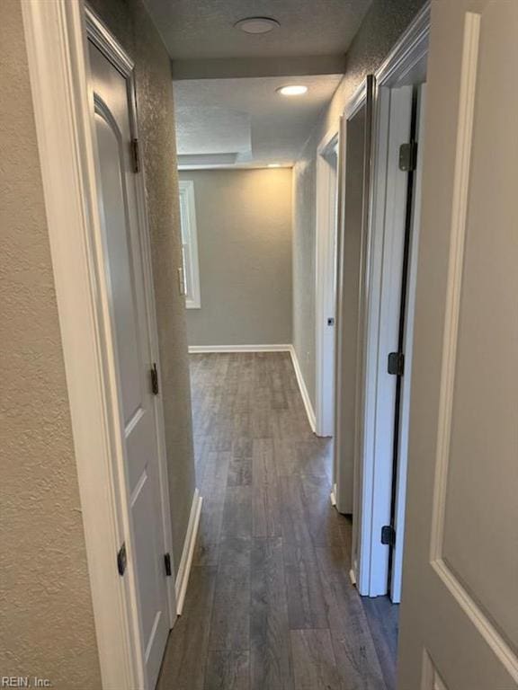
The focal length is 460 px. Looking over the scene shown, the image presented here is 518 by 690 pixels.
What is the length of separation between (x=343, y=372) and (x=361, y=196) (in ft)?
2.99

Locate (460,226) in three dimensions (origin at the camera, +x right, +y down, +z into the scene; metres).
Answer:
(0.32, -0.19, 0.74)

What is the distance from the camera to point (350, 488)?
2.66 metres

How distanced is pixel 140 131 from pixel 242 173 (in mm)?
4511

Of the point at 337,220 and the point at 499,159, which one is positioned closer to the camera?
the point at 499,159

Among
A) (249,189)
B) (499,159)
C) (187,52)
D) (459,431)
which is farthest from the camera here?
(249,189)

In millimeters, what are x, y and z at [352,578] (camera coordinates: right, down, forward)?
(446, 1107, 2186)

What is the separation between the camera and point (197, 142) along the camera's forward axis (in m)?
3.96

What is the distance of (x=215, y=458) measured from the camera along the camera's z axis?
3.41 metres

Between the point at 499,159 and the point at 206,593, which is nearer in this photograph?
the point at 499,159

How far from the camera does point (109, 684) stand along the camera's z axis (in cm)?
94

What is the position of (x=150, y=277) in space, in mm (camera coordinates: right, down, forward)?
(-395, -248, 1682)

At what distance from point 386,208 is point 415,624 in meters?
1.34

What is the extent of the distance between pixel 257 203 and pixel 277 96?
345cm

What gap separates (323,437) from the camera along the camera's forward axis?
3672 mm

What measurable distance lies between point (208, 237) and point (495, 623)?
5.81 m

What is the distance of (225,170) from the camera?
231 inches

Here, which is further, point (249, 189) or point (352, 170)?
point (249, 189)

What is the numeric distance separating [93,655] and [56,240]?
0.83 metres

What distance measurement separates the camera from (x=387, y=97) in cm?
163

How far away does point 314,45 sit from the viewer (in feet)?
6.89

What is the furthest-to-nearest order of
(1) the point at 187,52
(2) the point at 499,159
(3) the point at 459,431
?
(1) the point at 187,52, (3) the point at 459,431, (2) the point at 499,159

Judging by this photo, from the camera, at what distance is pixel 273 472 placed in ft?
10.5
